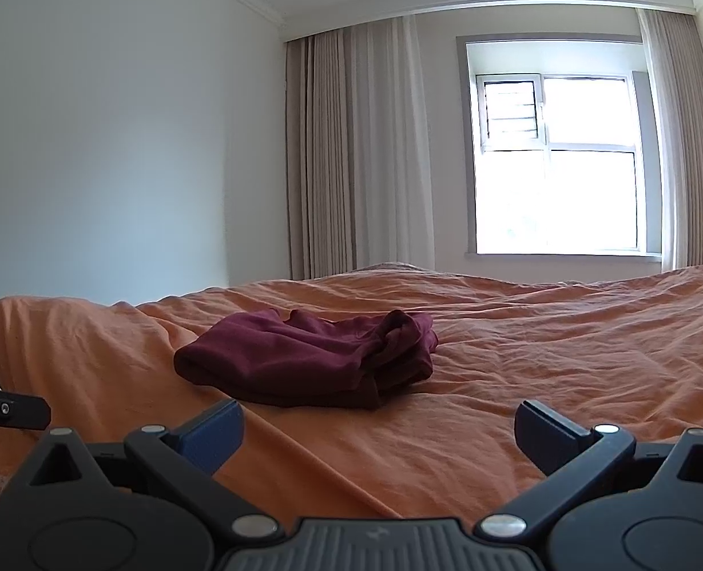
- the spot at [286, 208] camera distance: 320 centimetres
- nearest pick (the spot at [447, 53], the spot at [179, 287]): the spot at [179, 287]
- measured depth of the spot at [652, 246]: 264 centimetres
